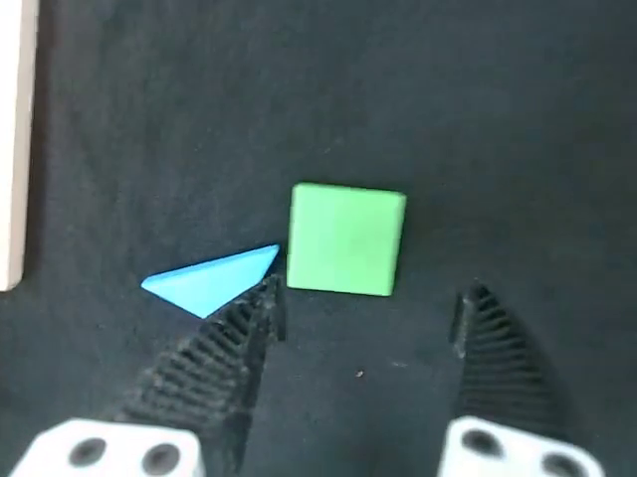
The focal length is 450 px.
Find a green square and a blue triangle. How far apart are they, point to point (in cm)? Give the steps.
Green square: pixel (347, 239), depth ≈ 14.8 cm
Blue triangle: pixel (211, 279), depth ≈ 15.4 cm
Gap across the image ≈ 4.8 cm
Depth gap = 15.4 − 14.8 = 0.6 cm
Total distance = √(gap across the image² + depth gap²) = √(4.8² + 0.6²) = 4.8 cm
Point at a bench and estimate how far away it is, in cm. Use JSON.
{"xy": [498, 99], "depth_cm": 14.7}
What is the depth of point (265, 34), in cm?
14.2
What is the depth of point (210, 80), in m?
0.145
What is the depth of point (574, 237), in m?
0.158
